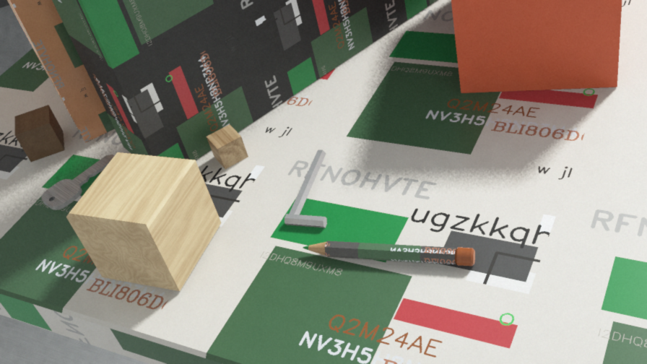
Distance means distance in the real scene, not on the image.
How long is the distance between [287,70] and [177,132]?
0.09 meters

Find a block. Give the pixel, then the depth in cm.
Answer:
[39, 133], 52.2 cm

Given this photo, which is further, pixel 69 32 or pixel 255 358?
pixel 69 32

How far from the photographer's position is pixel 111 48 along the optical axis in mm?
425

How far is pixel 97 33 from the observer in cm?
41.6

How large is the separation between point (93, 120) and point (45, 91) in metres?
0.10

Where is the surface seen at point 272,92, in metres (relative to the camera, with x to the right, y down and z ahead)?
(-0.034, -0.060, 0.513)

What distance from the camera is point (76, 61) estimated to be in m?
0.50

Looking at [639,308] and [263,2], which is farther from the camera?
[263,2]

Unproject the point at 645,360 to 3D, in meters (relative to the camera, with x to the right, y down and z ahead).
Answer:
(0.137, 0.076, 0.329)

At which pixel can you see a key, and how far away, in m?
[72, 187], 0.497 m

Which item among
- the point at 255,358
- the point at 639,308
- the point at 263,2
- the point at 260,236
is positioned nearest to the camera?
the point at 639,308

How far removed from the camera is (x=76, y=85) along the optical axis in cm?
51.1

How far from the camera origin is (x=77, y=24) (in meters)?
0.43

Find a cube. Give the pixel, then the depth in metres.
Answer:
(146, 219), 0.383 metres

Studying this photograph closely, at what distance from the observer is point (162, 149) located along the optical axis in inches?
18.71

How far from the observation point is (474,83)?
1.586 feet

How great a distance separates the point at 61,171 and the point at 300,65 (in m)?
0.17

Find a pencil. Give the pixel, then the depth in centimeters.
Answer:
[396,252], 39.3 centimeters

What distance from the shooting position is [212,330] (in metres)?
0.39

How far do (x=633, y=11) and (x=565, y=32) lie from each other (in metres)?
0.10
